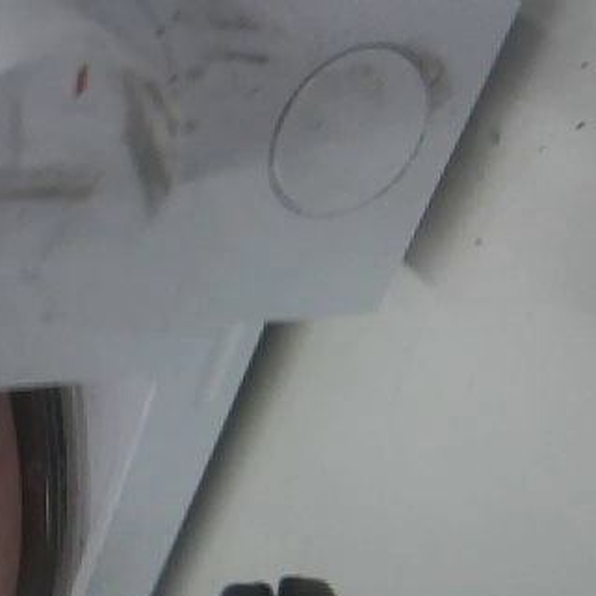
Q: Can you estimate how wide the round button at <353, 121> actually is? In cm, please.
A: 3.4
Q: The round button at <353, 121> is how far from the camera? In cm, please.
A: 17.3
